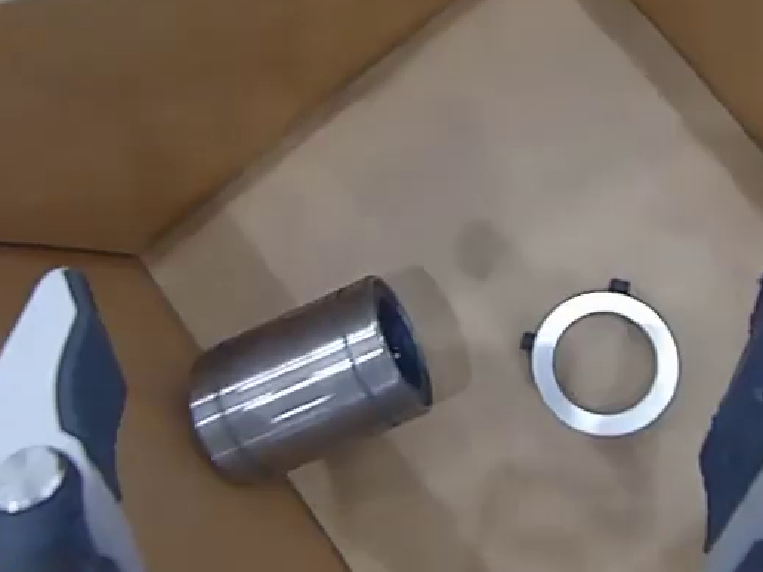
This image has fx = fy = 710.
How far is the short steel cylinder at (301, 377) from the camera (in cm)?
23.2
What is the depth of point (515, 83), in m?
0.27
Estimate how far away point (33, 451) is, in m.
0.08
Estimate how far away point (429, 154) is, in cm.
27.4
